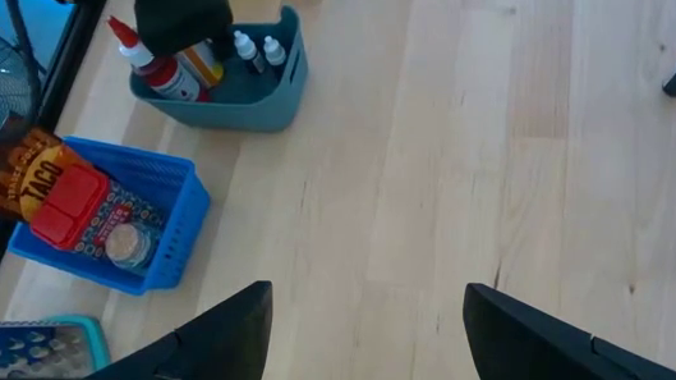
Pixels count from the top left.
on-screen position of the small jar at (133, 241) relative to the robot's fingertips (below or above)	Above.
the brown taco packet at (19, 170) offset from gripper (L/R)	Left 25.1 centimetres.
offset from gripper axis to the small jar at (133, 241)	Left 16.2 centimetres, then down 6.4 centimetres.
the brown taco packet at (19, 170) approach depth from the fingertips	21.7 centimetres.
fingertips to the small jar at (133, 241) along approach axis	20.0 centimetres.
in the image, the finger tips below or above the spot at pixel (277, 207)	Below.
